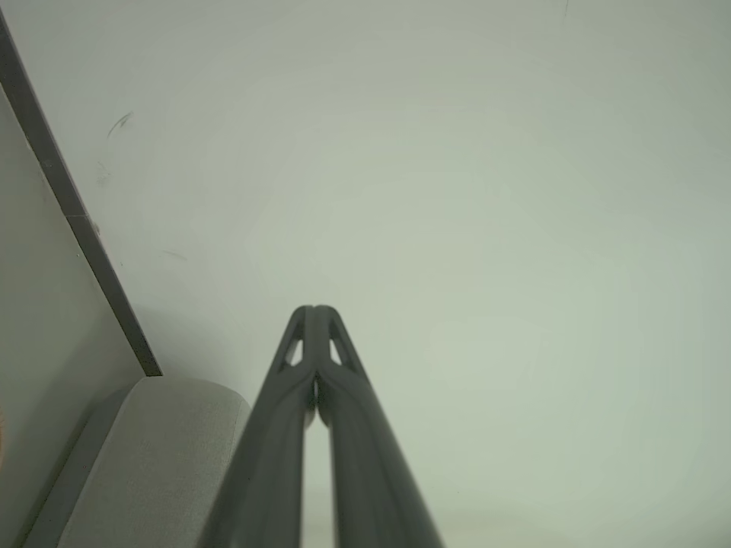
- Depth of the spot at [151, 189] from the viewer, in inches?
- About 25.0 inches.
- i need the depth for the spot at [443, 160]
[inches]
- Approximately 27.7 inches.
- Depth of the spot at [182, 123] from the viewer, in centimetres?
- Somewhere near 59.7 centimetres.
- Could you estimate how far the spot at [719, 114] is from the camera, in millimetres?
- It's roughly 709 millimetres from the lens.
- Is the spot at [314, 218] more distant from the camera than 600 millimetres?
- Yes.
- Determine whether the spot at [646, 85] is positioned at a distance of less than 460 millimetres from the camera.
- No.
